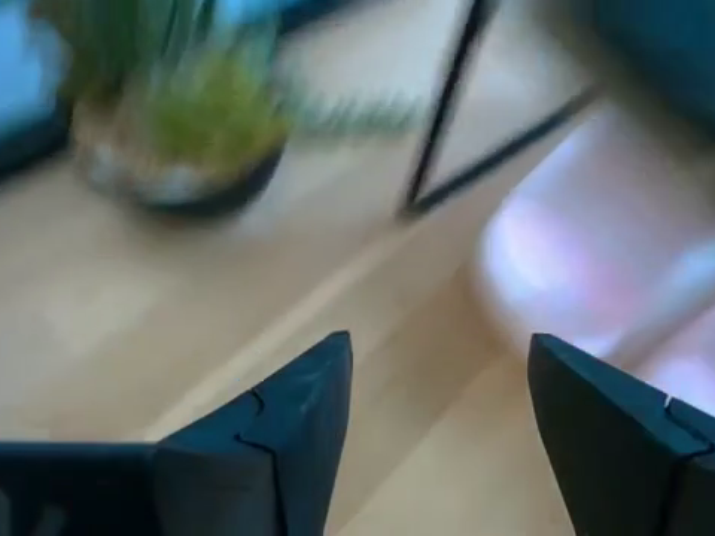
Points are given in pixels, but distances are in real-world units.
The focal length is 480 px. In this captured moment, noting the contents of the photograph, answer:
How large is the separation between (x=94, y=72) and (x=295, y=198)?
9.4 centimetres

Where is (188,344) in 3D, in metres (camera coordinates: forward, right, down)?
(0.208, -0.071, 0.033)

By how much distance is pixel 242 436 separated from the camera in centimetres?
6.2

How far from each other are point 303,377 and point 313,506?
0.069ft

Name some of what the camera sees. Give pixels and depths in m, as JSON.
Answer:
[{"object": "pink slide", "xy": [607, 268], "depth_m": 0.232}]

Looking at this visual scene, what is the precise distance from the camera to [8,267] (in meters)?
0.210

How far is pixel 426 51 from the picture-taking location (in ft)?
0.921

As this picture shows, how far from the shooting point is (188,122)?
0.179m

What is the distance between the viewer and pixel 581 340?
0.220 metres

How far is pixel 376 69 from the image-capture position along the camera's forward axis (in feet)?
0.887

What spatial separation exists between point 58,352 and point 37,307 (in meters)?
0.022

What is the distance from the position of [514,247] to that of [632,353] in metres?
0.080

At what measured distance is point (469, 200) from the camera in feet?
0.805

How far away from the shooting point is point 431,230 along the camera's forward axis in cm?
23.9

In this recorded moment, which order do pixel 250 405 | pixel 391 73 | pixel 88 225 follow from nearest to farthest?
pixel 250 405, pixel 88 225, pixel 391 73

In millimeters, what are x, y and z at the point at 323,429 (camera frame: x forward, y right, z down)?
(82, -6, 28)

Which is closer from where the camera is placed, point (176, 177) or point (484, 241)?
point (176, 177)

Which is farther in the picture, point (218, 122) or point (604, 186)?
point (604, 186)
